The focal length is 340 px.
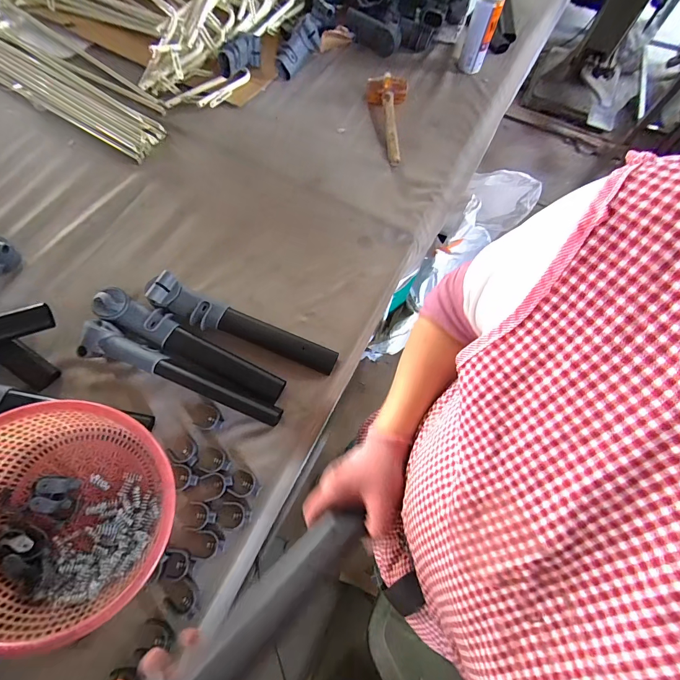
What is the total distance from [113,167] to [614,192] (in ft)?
3.335

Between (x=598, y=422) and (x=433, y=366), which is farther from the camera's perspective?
(x=433, y=366)

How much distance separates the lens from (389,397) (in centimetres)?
41.0

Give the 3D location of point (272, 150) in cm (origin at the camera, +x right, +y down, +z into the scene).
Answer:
(-16.0, -45.1, 82.1)

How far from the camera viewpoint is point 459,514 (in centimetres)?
22.4

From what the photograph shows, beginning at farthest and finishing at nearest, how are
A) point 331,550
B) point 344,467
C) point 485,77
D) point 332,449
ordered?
1. point 332,449
2. point 485,77
3. point 344,467
4. point 331,550

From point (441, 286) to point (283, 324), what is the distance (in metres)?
0.350

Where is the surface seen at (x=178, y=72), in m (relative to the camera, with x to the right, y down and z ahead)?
(-0.407, -0.671, 0.865)

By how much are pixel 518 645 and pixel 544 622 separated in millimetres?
23

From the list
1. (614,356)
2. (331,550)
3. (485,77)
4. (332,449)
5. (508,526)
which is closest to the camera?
(614,356)

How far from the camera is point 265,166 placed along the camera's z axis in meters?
0.815

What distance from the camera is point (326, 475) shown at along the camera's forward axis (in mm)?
397

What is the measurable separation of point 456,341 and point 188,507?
1.618 feet

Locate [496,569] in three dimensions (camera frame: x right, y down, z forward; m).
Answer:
(0.093, 0.136, 0.204)

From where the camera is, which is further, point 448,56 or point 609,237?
point 448,56

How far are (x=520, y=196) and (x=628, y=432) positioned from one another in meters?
1.078

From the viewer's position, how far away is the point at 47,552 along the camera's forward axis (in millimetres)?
513

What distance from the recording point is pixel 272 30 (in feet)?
3.097

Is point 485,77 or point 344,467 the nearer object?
point 344,467

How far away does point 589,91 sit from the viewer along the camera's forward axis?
80.32 inches

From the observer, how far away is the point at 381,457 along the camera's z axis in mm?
388

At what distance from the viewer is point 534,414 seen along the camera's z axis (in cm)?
20.0

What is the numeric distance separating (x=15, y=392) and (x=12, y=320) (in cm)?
13.6
